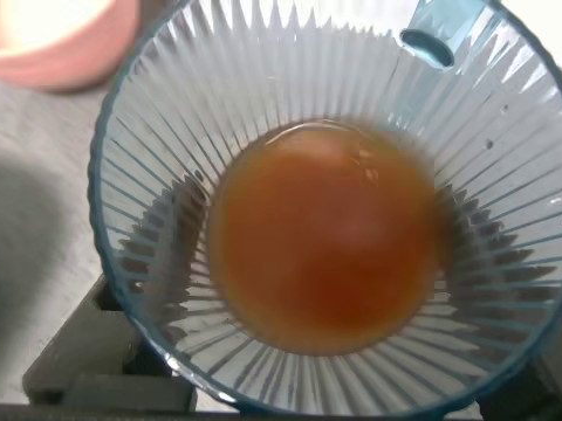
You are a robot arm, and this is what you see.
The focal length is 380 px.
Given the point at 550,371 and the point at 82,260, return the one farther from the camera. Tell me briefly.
The point at 82,260, it's more distant.
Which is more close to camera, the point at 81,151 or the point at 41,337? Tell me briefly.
The point at 41,337, by the look of it.
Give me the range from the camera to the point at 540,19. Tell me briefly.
Looks like 28.0 centimetres.
